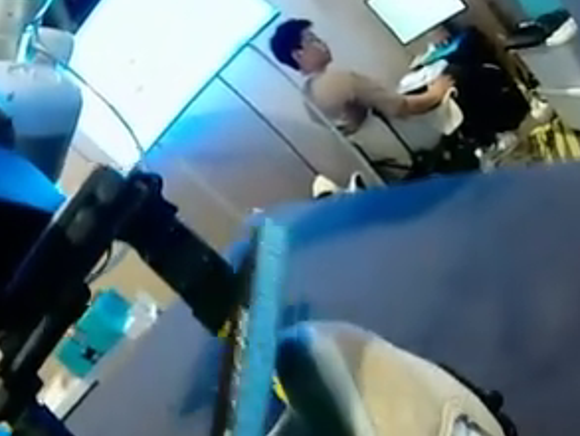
* **depth of the point at column 305, row 246:** 0.56 m
* **the point at column 290, row 258 to the point at column 280, row 201 straight line:** 1.59 m
* **the point at column 293, row 12 depth (from camera):** 2.29 m
* **the point at column 288, row 46 / the point at column 125, row 145 distance:** 0.89 m
* **measured distance the point at column 305, row 246 to the point at column 293, row 12:** 2.14 m
* **the point at column 290, row 258 camera depth:** 0.56 m
* **camera proximity the point at column 280, row 201 vs the point at column 291, row 228:** the point at column 291, row 228
